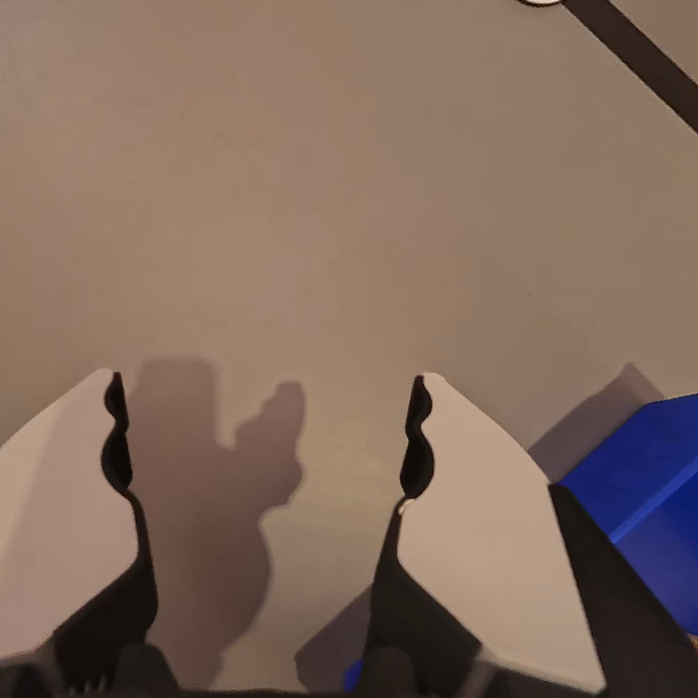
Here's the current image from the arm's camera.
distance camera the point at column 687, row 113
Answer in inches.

15.3 in

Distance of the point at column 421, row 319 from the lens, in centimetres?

33.3 cm

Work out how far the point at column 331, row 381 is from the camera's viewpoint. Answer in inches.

12.4 in

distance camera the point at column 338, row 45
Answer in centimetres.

35.9 cm

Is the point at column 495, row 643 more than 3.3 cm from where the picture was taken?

Yes

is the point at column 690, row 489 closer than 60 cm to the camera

Yes

